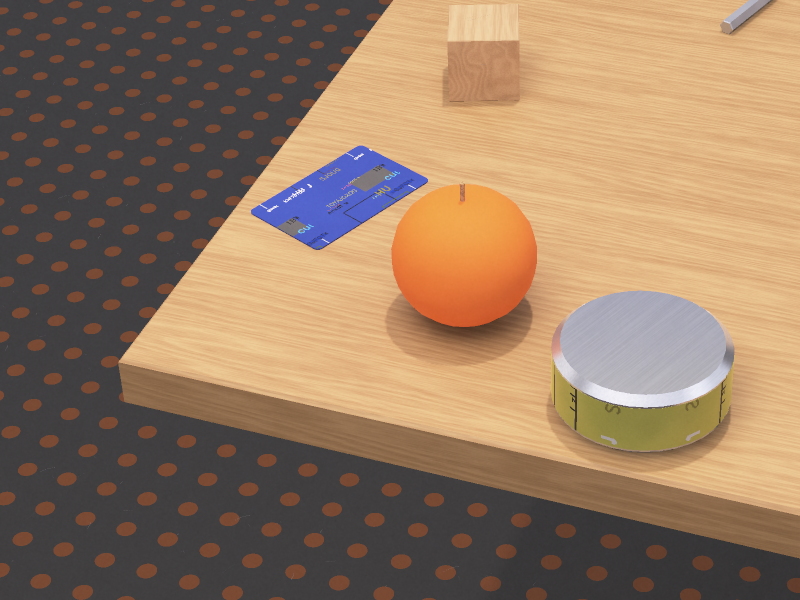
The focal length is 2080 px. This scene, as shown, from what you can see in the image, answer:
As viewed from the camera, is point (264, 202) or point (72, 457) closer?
point (264, 202)

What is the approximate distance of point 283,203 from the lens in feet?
3.69

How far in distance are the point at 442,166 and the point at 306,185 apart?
76mm

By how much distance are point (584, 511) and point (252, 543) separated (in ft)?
1.20

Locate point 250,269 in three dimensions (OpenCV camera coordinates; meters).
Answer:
(-0.078, -0.016, 1.080)

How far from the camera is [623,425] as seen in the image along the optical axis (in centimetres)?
94.3

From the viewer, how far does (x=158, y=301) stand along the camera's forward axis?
102.91 inches

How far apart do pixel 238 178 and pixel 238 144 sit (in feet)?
0.28

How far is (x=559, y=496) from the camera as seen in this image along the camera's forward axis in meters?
0.97

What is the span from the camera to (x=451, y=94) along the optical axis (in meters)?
1.20

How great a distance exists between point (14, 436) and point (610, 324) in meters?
1.55

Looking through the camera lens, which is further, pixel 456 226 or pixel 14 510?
pixel 14 510

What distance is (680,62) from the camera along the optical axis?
1224 millimetres

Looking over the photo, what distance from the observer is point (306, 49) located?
3.09 meters

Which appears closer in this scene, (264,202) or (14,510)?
(264,202)

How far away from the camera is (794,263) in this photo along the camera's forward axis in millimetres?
1065

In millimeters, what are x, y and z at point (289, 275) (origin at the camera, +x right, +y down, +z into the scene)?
(-57, -13, 1075)
